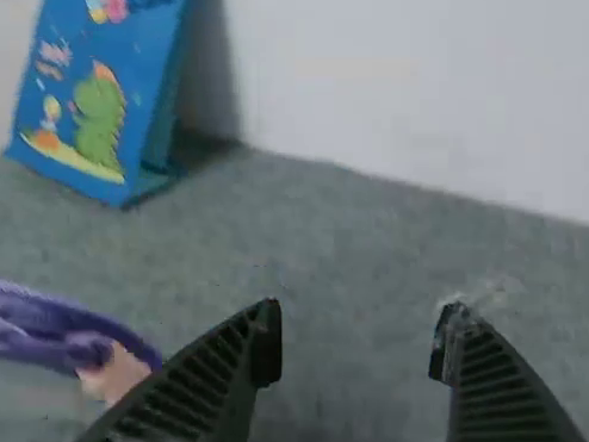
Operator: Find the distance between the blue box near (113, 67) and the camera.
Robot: About 0.49 m.
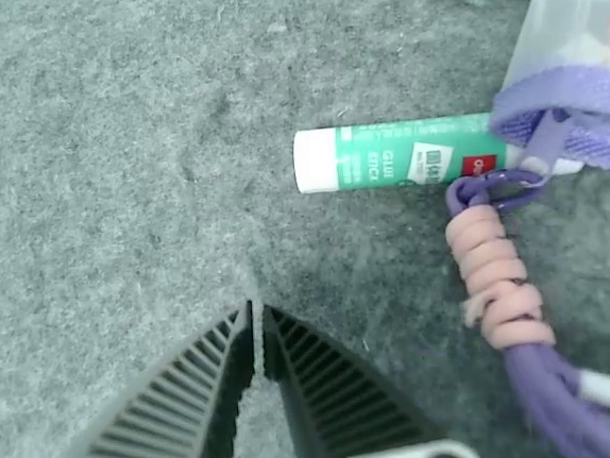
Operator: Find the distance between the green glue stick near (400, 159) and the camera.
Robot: About 0.14 m.
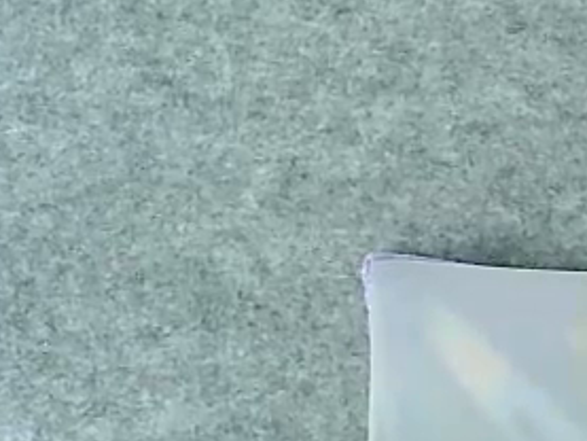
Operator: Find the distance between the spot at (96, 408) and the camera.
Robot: About 0.30 m.
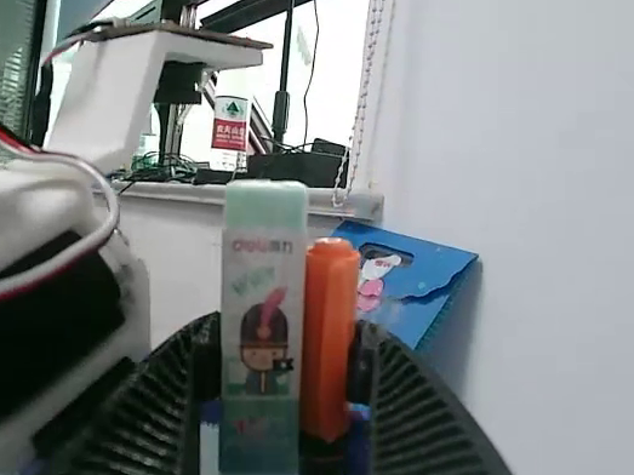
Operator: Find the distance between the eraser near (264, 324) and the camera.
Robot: About 0.12 m.
